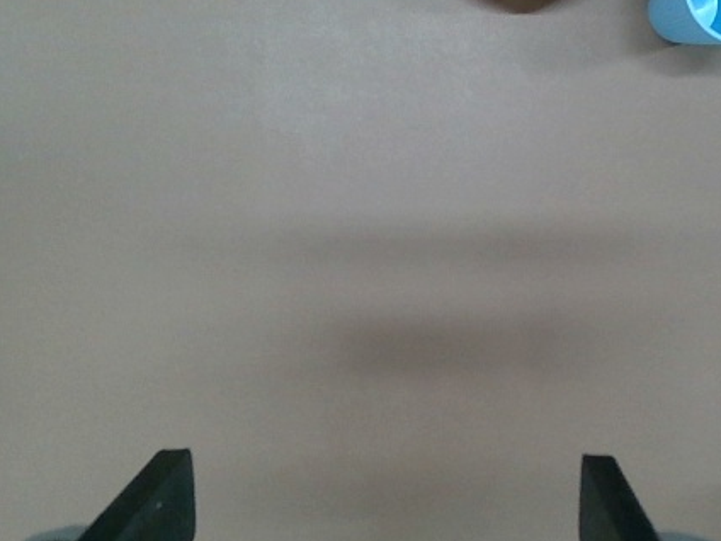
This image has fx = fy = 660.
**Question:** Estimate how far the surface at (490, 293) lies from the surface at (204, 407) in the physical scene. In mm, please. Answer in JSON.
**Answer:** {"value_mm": 258}

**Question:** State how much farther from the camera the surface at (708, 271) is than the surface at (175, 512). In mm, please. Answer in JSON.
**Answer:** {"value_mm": 364}

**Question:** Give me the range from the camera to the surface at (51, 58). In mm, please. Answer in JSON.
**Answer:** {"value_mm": 526}

